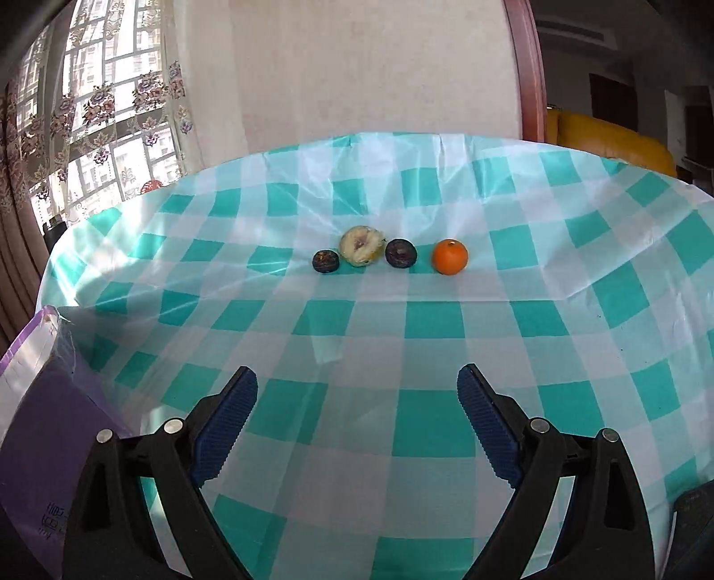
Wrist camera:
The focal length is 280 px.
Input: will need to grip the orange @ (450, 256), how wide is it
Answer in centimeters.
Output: 4.5cm.
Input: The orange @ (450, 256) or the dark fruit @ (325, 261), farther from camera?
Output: The dark fruit.
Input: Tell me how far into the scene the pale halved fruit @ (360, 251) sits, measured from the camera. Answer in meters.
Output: 0.358m.
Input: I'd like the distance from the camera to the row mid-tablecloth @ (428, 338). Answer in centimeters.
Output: 24.6cm.
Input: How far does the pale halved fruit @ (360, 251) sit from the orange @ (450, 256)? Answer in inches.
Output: 4.6in.
